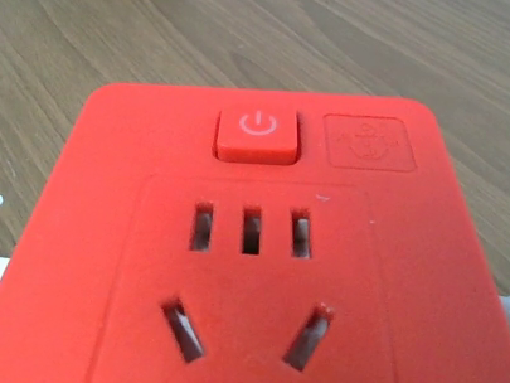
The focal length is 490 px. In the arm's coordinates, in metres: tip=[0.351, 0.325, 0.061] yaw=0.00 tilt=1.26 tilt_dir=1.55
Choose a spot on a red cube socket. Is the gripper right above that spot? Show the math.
Red cube socket: pixel (247, 282)
Going straight down, the gripper lands at: (238, 337)
Gap right in the picture: about -0.002 m
Gap up in the picture: about -0.013 m, after correcting for the viewing angle (in raw pixels, the point is above the landing spot)
Picture right, in the arm's axes = (cos(yaw), sin(yaw)) = (cos(0.00), sin(0.00)) = (1.000, 0.000)
Picture up, in the arm's axes = (-sin(yaw), cos(yaw)) = (0.000, 1.000)
Move = gap right * picture right + gap up * picture up = -0.002 * (1.000, 0.000) + (-0.013) * (0.000, 1.000) = (-0.002, -0.013) m
New position = tip + move = (0.351, 0.325) + (-0.002, -0.013) = (0.349, 0.312) m
Length of the move = sqrt((-0.002)^2 + (-0.013)^2) = 0.013 m
Lined up (within 0.02 m)? 0.013 < 0.02, so yes
